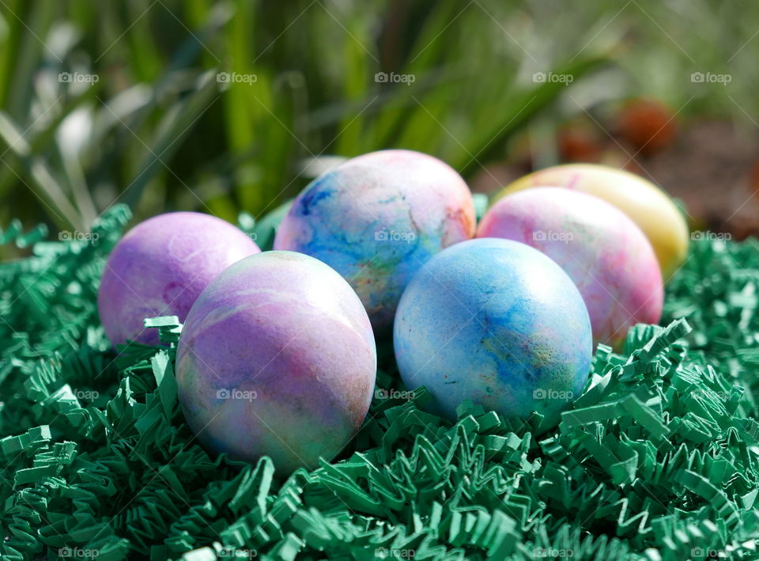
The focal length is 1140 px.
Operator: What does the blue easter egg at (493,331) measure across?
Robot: about 0.043 metres
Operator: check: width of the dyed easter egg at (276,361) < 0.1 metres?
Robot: yes
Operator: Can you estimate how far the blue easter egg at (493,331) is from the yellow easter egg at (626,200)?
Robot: about 0.087 metres
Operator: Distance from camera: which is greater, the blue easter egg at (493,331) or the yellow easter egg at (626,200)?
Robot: the yellow easter egg
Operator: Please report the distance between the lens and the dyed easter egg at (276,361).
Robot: about 0.249 metres
